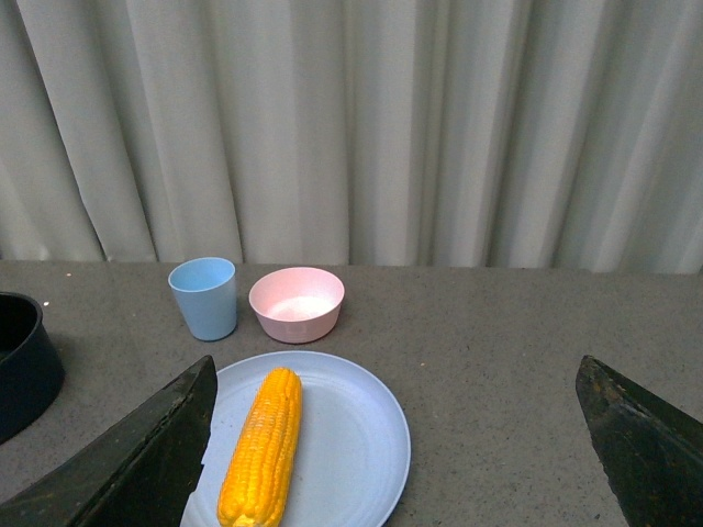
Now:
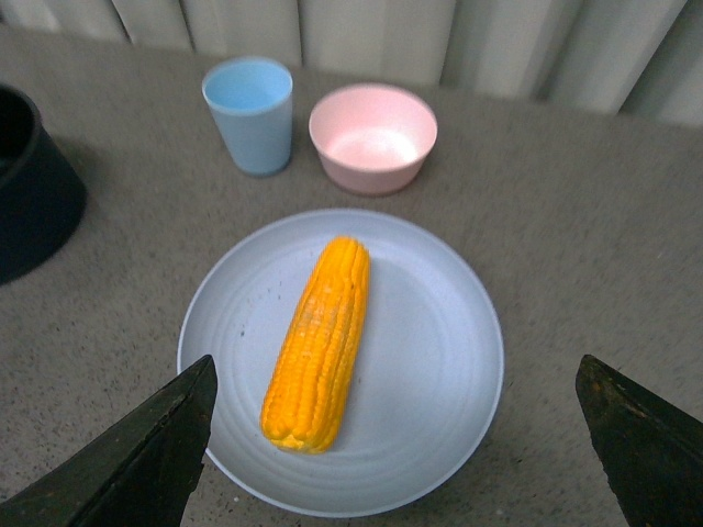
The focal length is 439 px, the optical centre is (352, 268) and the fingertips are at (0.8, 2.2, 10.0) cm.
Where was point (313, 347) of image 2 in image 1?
[258, 442]
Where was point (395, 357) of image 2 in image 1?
[329, 456]
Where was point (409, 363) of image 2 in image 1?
[340, 459]
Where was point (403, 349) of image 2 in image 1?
[335, 449]
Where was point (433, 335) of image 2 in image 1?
[358, 435]
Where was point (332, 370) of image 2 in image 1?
[273, 458]
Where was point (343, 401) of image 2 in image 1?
[285, 485]
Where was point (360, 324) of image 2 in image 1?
[296, 427]
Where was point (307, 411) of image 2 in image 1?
[254, 489]
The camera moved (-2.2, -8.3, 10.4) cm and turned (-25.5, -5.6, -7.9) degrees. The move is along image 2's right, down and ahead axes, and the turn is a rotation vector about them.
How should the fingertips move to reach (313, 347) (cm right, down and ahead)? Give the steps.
In image 1: (258, 442)
Lens distortion: small
Without the rotation = (258, 442) rotated by (25.5, 5.6, 7.9) degrees = (299, 227)
Parallax in y = 227 − 347 = -120 px
Pixels from centre = 227 − 268 = -41 px
Depth = (focal length × move down − pixels from centre × move ahead) ÷ parallax = (439 × (-8.3) − (-41) × 10.4) ÷ (-120) = (-3643.7 − (-426.4)) ÷ (-120) = -3217.3 ÷ (-120) = 26.8 cm
Right of the camera = (x − centre x) × depth ÷ focal length = (313 − 352) × 26.8 ÷ 439 = -2.4 cm
Down from the camera = (y − centre y) × depth ÷ focal length = (347 − 268) × 26.8 ÷ 439 = 4.8 cm
Offset = (right, down, depth) − fingertips = (-2.4, 4.8, 26.8) − (0.8, 2.2, 10.0) = (-3.2, 2.6, 16.8) cm
Between the fingers? no
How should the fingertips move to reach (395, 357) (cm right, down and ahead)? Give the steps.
In image 1: (329, 456)
Lens distortion: small
Without the rotation = (329, 456) rotated by (25.5, 5.6, 7.9) degrees = (362, 249)
Parallax in y = 249 − 357 = -108 px
Pixels from centre = 249 − 268 = -19 px
Depth = (focal length × move down − pixels from centre × move ahead) ÷ parallax = (439 × (-8.3) − (-19) × 10.4) ÷ (-108) = (-3643.7 − (-197.6)) ÷ (-108) = -3446.1 ÷ (-108) = 31.9 cm
Right of the camera = (x − centre x) × depth ÷ focal length = (395 − 352) × 31.9 ÷ 439 = 3.1 cm
Down from the camera = (y − centre y) × depth ÷ focal length = (357 − 268) × 31.9 ÷ 439 = 6.5 cm
Offset = (right, down, depth) − fingertips = (3.1, 6.5, 31.9) − (0.8, 2.2, 10.0) = (2.3, 4.3, 21.9) cm
Between the fingers? no
